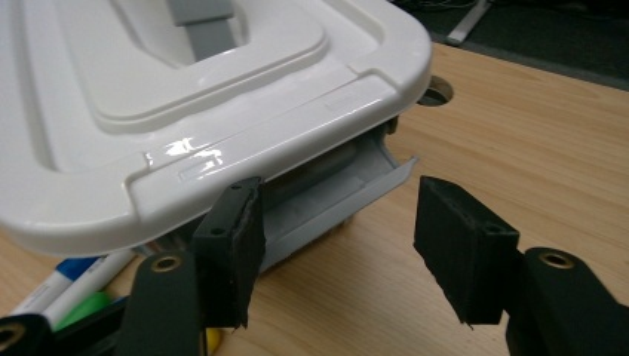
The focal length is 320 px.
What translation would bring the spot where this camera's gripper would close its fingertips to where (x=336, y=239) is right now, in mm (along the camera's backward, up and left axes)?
(-111, -36, -6)

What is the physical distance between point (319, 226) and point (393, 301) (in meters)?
0.112

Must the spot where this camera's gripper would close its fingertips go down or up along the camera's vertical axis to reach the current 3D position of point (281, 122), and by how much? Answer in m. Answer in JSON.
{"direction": "up", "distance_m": 0.025}

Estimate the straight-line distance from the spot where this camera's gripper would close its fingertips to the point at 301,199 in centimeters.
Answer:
2.6

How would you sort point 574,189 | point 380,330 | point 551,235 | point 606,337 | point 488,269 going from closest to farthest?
point 606,337 → point 488,269 → point 380,330 → point 551,235 → point 574,189

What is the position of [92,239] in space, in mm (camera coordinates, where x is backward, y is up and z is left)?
(-84, -16, 58)

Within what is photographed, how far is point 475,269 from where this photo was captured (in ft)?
0.227

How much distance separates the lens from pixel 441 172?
25.3 cm

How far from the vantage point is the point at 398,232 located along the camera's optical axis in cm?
22.5

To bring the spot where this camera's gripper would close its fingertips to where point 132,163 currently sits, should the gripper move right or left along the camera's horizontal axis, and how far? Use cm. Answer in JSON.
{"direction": "left", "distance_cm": 6.1}

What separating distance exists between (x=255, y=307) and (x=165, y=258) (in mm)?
148

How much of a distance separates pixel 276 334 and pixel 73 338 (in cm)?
14.3

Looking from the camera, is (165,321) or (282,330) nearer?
(165,321)

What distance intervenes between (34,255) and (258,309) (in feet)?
0.545

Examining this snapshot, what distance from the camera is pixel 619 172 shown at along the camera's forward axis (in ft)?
0.806

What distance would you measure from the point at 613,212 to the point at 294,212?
9.45 inches

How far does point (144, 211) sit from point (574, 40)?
76.64 inches

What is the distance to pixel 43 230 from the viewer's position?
85mm

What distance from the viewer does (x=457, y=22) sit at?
5.229 feet

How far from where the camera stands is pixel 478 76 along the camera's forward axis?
323 mm

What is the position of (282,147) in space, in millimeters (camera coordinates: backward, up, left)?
(-99, 9, 10)

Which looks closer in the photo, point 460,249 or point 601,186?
point 460,249

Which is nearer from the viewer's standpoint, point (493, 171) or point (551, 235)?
point (551, 235)

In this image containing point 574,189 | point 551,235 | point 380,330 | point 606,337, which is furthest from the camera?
point 574,189

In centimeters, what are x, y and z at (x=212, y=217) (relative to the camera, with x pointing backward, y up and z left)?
(-7.4, -0.9, 2.3)

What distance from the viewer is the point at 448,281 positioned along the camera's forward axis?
8.0 cm

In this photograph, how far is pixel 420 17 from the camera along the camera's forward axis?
1648mm
